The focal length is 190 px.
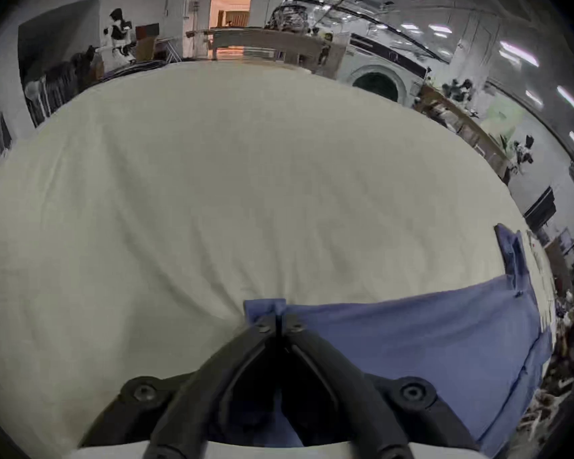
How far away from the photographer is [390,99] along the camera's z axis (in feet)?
3.30

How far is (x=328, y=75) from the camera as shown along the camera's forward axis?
3.250 ft

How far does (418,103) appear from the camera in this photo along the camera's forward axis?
102.4 cm

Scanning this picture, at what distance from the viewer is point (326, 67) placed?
0.98m

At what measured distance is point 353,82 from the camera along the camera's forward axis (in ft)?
3.11

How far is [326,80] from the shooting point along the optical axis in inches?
21.17

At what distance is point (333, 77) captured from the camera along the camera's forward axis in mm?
957

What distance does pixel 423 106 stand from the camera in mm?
1018
